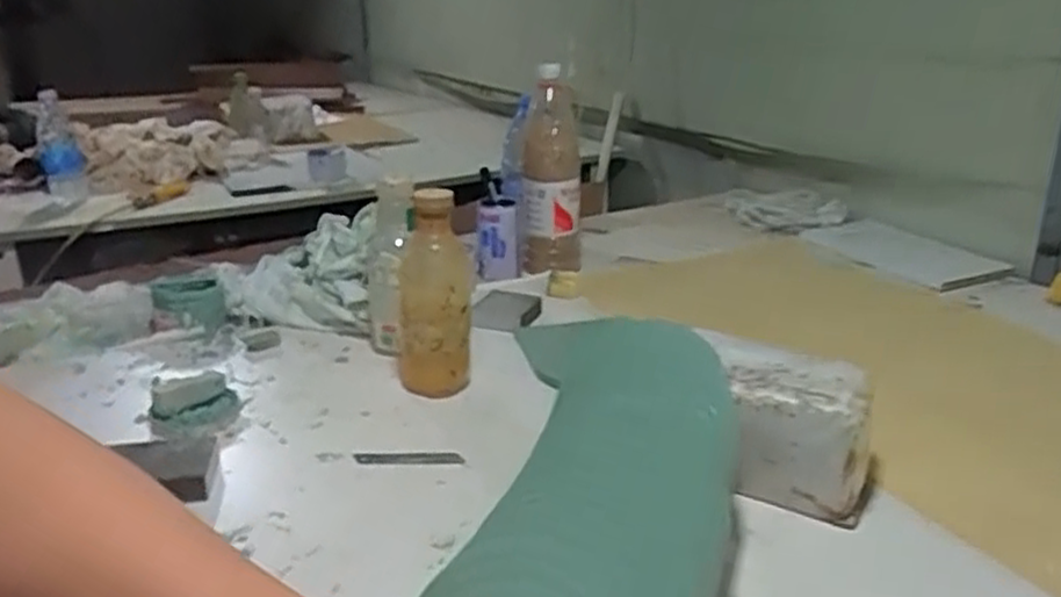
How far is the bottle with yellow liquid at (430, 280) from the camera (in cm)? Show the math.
Edges: (437, 188), (434, 398)
True size ~ 21.6 cm
Size in pixels = sqrt((437 - 434)**2 + (398 - 188)**2) = 210 px
Focal length ~ 850 px
Depth = focal length * true size / size in pixels = 850 * 21.6 / 210 = 87.4 cm
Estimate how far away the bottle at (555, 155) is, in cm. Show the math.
Edges: (551, 62), (551, 271)
True size ~ 30.4 cm
Size in pixels = 271 - 62 = 209 px
Depth = focal length * true size / size in pixels = 850 * 30.4 / 209 = 123.6 cm
